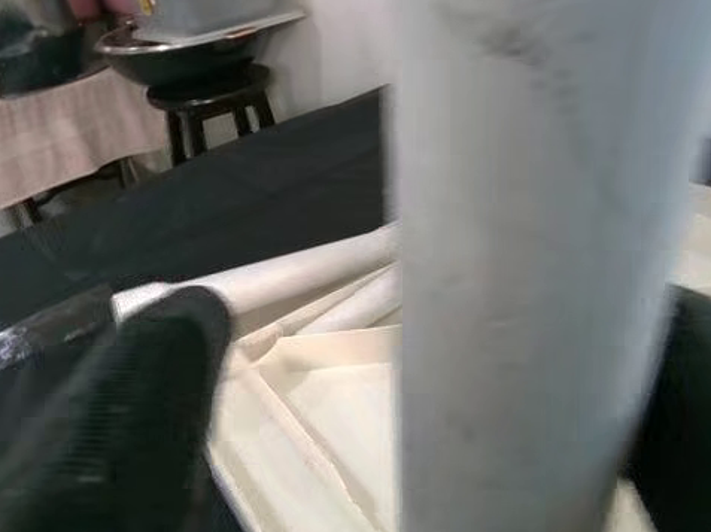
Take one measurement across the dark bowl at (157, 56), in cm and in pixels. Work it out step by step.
Physical span ~ 24.3 cm
Edges: (98, 53), (248, 62)
Apparent span = sqrt((248 - 98)**2 + (62 - 53)**2) = 150 px
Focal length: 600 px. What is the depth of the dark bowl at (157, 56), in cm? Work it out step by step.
Distance = focal length * physical span / apparent span = 600 * 24.3 / 150 = 97.2 cm
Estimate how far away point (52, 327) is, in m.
0.489
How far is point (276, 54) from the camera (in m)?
1.160
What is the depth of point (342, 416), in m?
0.371
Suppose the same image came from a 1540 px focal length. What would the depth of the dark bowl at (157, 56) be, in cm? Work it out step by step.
Distance = focal length * physical span / apparent span = 1540 * 24.3 / 150 = 249.5 cm
